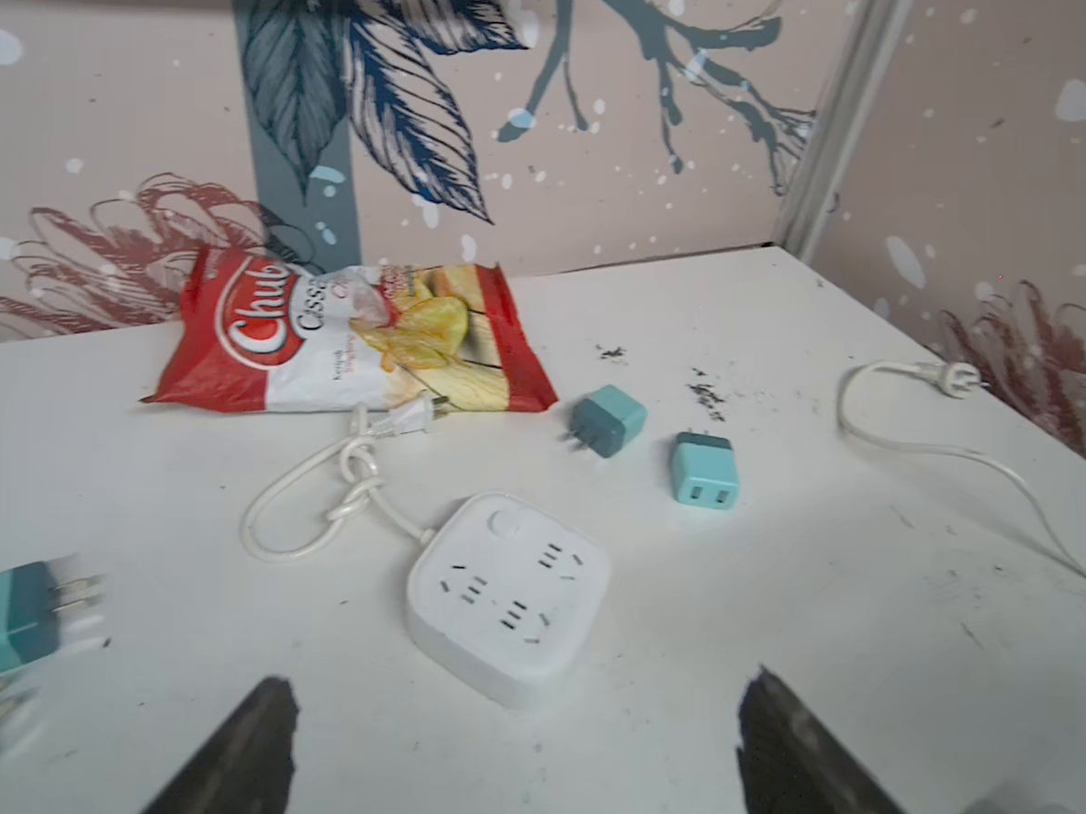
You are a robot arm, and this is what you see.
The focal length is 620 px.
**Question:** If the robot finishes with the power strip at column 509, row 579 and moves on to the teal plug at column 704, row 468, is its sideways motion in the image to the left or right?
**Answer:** Right

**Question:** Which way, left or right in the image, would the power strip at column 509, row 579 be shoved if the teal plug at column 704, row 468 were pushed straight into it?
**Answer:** Left

